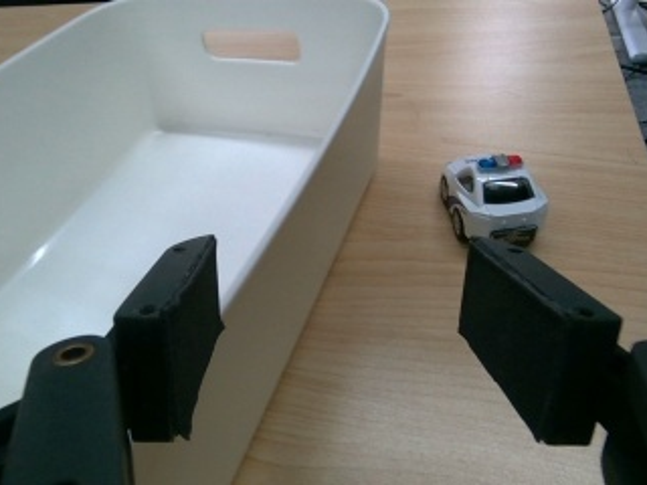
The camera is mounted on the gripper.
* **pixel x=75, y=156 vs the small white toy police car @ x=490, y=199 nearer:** the small white toy police car @ x=490, y=199
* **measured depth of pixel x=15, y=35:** 53.8 cm
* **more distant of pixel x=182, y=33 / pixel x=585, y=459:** pixel x=182, y=33
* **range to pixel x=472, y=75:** 34.4 cm
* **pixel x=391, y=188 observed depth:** 27.0 cm
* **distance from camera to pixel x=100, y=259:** 25.6 cm
